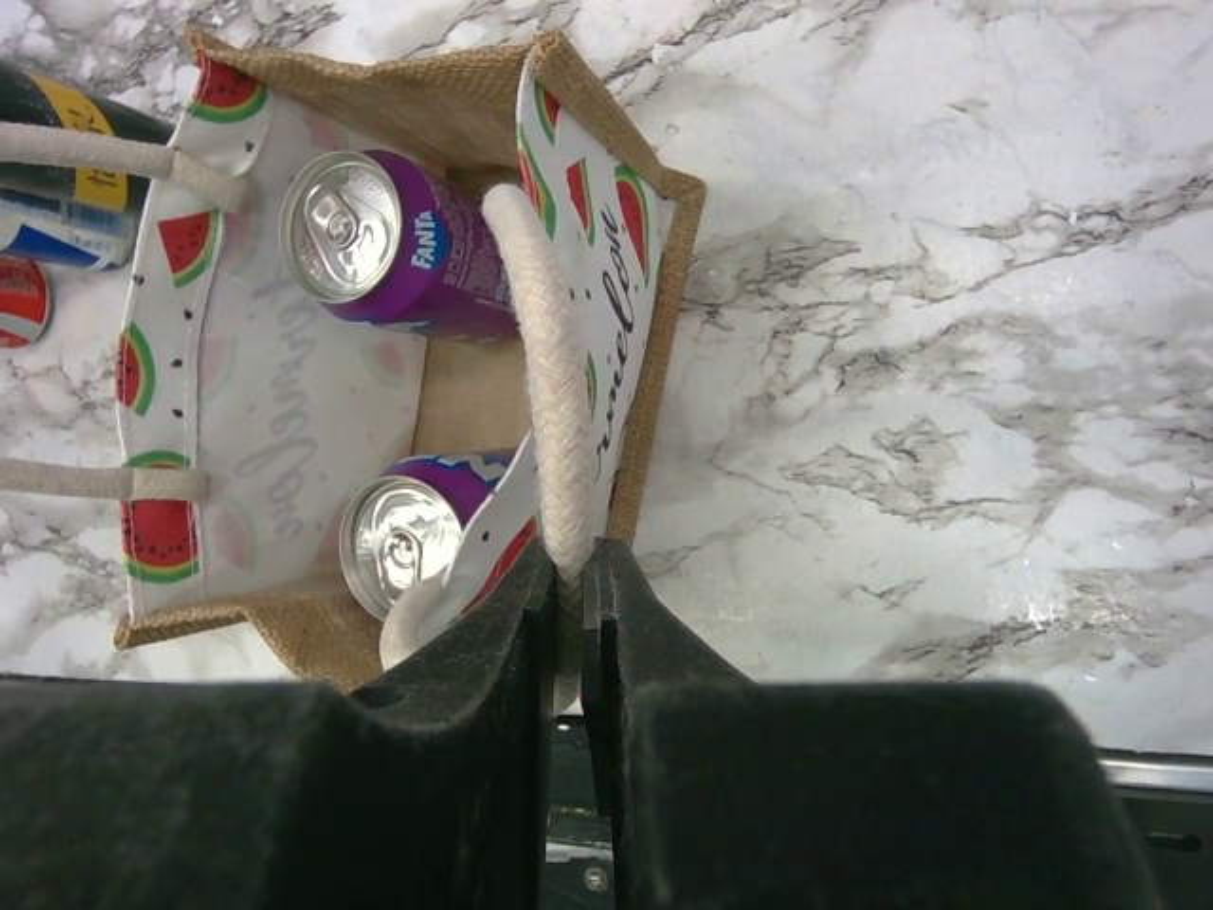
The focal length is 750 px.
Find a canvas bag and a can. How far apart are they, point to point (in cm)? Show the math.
Canvas bag: at (478, 114), depth ~ 24.9 cm
Can: at (385, 241), depth ~ 26.1 cm
Gap across the image ~ 5.2 cm
Depth gap = 26.1 - 24.9 = 1.2 cm
Distance = sqrt(gap across the image**2 + depth gap**2) = sqrt(5.2**2 + 1.2**2) = 5.3 cm
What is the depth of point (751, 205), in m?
0.328
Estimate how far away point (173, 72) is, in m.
0.448
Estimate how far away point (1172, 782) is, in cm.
27.8
